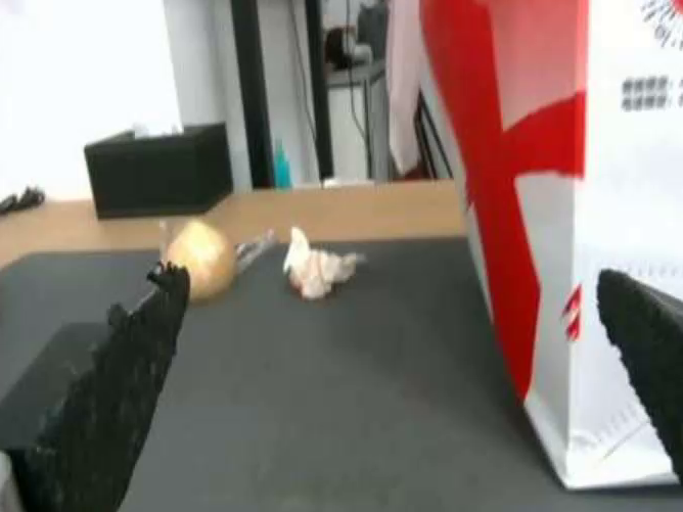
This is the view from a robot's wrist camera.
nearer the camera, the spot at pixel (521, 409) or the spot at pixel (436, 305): the spot at pixel (521, 409)
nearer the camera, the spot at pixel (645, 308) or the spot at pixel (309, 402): the spot at pixel (645, 308)
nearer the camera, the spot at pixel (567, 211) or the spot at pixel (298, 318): the spot at pixel (567, 211)
